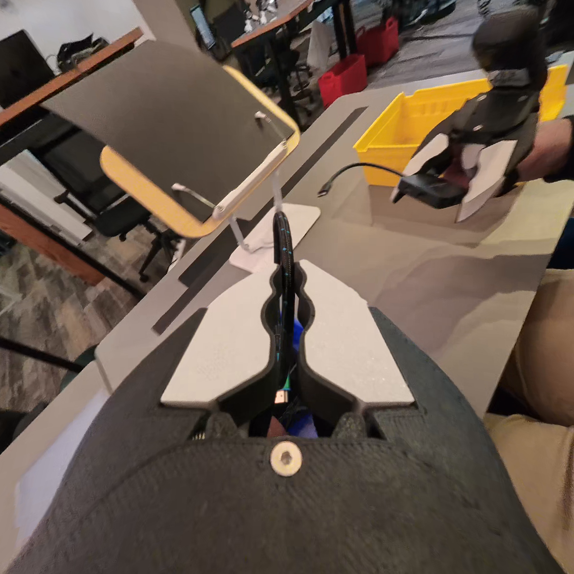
the switch @ (429,187) camera range: 27.7 centimeters
depth reading for the grey table @ (410,277): 42.0 centimeters
the yellow bin @ (407,128) depth (from camera): 62.6 centimeters
